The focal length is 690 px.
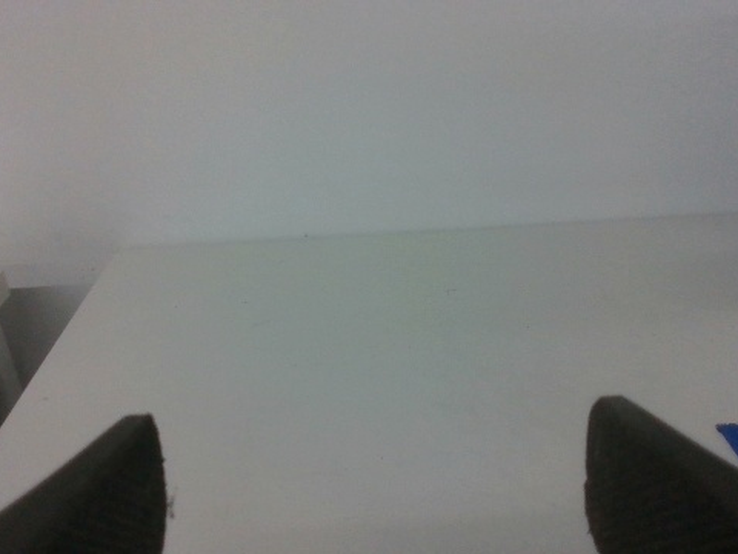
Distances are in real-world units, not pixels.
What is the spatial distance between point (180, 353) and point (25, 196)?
25.5cm

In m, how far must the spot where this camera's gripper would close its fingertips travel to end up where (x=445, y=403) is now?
0.298

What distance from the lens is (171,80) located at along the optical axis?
1.890ft

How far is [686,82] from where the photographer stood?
0.590 metres

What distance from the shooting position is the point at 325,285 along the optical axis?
56.1 centimetres

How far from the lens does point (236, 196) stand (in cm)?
62.1

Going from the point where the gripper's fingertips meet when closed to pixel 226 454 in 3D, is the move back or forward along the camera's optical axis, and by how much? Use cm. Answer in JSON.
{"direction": "forward", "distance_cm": 26.1}

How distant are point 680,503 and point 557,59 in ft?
1.783

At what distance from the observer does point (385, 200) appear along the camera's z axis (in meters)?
0.627

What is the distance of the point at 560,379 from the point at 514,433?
2.41 inches

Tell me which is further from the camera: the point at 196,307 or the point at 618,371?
the point at 196,307

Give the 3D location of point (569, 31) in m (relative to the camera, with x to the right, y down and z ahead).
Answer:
(0.163, -0.199, 0.568)

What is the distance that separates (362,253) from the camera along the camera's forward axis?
61.5 cm

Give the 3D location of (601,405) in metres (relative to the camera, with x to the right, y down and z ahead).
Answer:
(0.037, 0.020, 0.111)

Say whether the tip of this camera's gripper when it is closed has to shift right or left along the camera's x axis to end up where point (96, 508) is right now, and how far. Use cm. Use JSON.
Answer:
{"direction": "left", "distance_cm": 3.8}

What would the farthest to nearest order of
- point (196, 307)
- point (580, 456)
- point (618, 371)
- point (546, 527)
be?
point (196, 307) > point (618, 371) > point (580, 456) > point (546, 527)

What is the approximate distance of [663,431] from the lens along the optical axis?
101 mm

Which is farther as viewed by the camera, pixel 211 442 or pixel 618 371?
pixel 618 371

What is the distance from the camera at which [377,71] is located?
57.7 centimetres

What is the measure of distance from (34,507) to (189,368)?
15.07 inches

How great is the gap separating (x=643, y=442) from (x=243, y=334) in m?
0.416

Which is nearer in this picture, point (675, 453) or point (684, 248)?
point (675, 453)

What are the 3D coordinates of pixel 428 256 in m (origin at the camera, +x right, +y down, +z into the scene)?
(0.051, -0.018, 0.600)

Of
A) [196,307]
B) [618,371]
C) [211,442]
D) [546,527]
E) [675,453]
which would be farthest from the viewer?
[196,307]

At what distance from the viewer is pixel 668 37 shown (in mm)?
574

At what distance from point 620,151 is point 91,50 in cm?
45.3

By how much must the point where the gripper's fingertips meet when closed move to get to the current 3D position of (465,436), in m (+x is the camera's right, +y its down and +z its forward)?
(0.050, 0.059, 0.265)
